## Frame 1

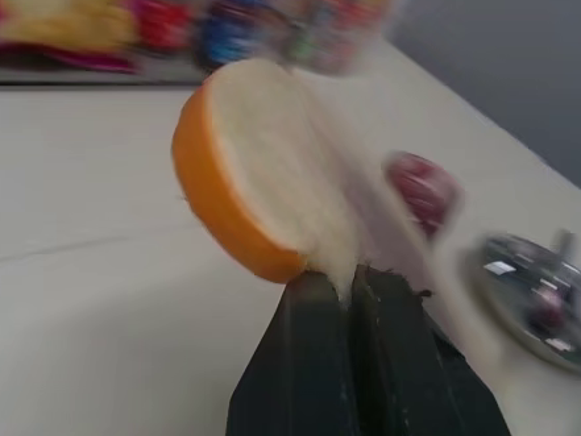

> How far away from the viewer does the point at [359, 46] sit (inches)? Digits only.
26.0
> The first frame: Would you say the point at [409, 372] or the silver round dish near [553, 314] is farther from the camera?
silver round dish near [553, 314]
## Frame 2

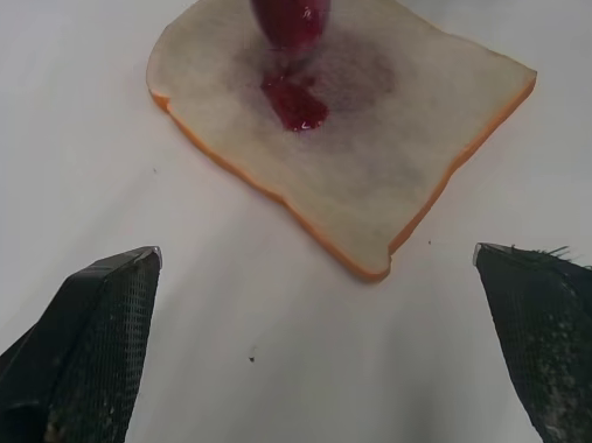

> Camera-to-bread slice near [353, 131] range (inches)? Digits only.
6.5
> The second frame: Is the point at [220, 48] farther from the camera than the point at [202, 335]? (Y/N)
Y.
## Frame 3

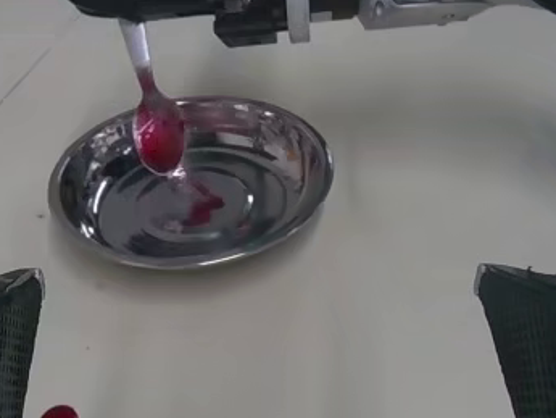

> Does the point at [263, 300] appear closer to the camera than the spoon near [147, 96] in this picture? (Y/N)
Y.
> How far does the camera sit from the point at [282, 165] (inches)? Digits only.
13.1
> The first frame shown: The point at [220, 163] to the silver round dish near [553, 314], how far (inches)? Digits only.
15.1
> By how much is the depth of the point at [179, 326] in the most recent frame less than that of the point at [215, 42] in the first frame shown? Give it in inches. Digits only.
9.8
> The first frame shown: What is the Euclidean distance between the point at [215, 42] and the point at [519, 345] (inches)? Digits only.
15.1
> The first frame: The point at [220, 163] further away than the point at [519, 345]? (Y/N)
N.
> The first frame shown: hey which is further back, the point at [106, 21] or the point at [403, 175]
point at [106, 21]
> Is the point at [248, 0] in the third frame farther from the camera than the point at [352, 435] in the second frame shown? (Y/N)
Y.
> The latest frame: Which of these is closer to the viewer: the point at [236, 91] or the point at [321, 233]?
point at [321, 233]
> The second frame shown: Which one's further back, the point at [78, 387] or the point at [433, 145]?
point at [433, 145]
